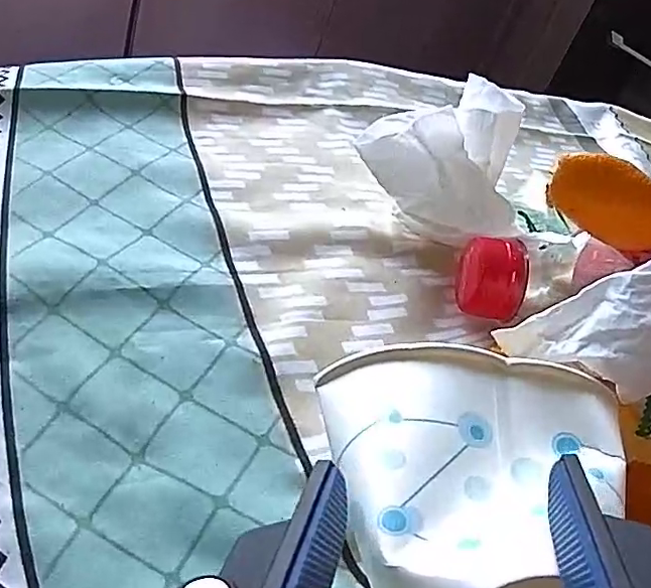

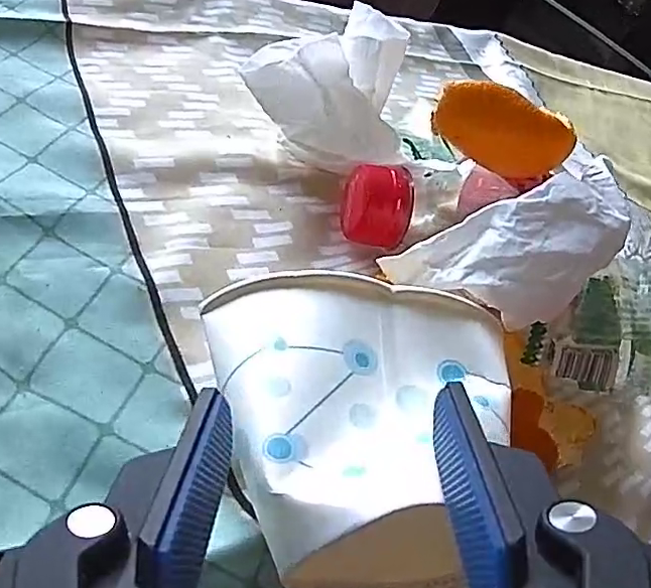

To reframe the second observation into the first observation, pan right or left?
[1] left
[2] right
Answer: [1]
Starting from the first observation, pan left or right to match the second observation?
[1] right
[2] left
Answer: [1]
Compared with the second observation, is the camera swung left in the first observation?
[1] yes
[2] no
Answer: [1]
